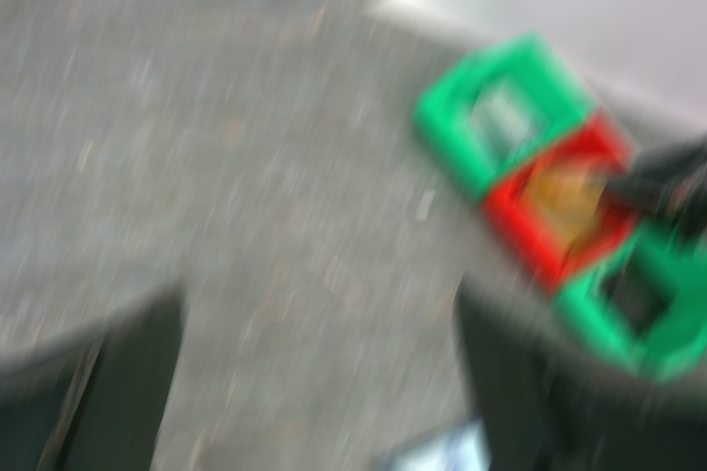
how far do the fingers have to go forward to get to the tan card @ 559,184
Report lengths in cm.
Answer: 29.1 cm
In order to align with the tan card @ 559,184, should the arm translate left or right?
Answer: right
